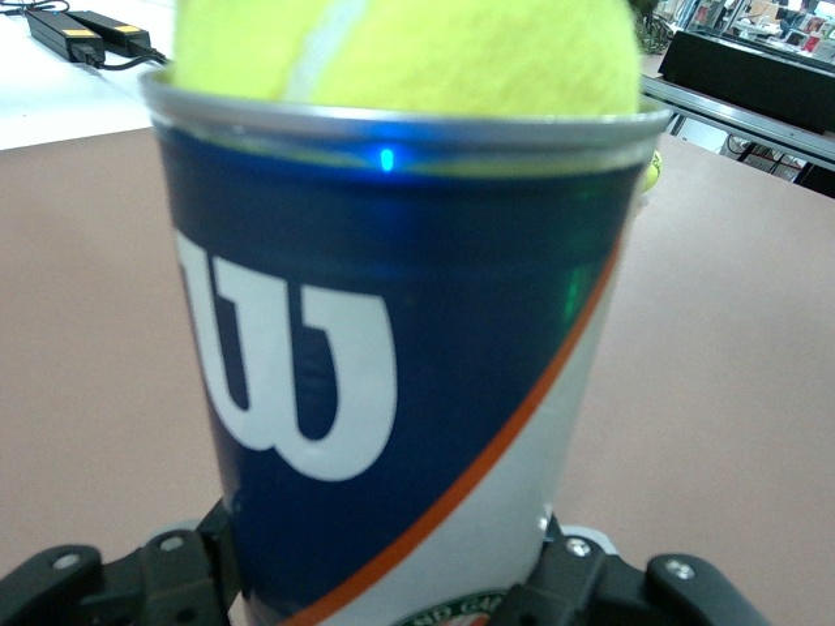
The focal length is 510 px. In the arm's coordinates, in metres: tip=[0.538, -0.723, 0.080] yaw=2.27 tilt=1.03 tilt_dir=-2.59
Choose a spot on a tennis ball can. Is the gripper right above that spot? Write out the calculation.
Tennis ball can: at (398, 274)
Spot straight below the gripper: (357, 613)
Error right in the image ~ -0.017 m, ignoring height (the point only appears right of the landing spot because of the viewpoint)
Error up in the image ~ -0.036 m, ignoring height (the point only appears above the landing spot because of the viewpoint)
Image right, in the arm's axes = (cos(yaw), sin(yaw)) = (cos(2.27), sin(2.27)) = (-0.644, 0.765)
Image up, in the arm's axes = (-sin(yaw), cos(yaw)) = (-0.765, -0.644)
Move = error right * image right + error up * image up = -0.017 * (-0.644, 0.765) + (-0.036) * (-0.765, -0.644) = (0.038, 0.010) m
Target = tip + move = (0.538, -0.723) + (0.038, 0.010) = (0.576, -0.713) m
Length of the move = sqrt(0.038**2 + 0.010**2) = 0.039 m
Lined up (within 0.02 m)? 0.039 >= 0.02, so no
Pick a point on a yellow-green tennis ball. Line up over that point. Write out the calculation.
Yellow-green tennis ball: at (459, 58)
Spot straight below the gripper: (357, 613)
Error right in the image ~ -0.014 m, ignoring height (the point only appears right of the landing spot because of the viewpoint)
Error up in the image ~ -0.025 m, ignoring height (the point only appears above the landing spot because of the viewpoint)
Image right, in the arm's axes = (cos(yaw), sin(yaw)) = (cos(2.27), sin(2.27)) = (-0.644, 0.765)
Image up, in the arm's axes = (-sin(yaw), cos(yaw)) = (-0.765, -0.644)
Move = error right * image right + error up * image up = -0.014 * (-0.644, 0.765) + (-0.025) * (-0.765, -0.644) = (0.028, 0.005) m
Target = tip + move = (0.538, -0.723) + (0.028, 0.005) = (0.566, -0.718) m
Length of the move = sqrt(0.028**2 + 0.005**2) = 0.028 m
Lined up before the move (within 0.02 m)? 0.028 >= 0.02, so no
